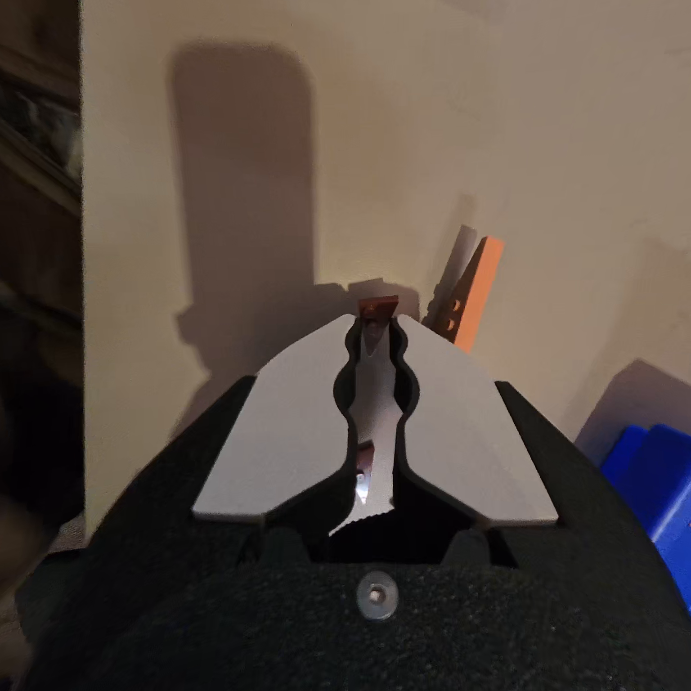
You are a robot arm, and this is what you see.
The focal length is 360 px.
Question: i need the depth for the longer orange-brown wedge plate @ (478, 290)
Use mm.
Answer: Roughly 135 mm.

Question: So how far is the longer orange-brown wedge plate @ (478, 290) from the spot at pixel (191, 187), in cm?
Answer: Roughly 11.5 cm.

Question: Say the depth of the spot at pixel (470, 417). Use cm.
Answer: Roughly 8.2 cm.

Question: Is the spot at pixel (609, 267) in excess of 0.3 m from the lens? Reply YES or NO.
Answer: NO.

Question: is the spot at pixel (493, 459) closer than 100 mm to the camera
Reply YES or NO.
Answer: YES.

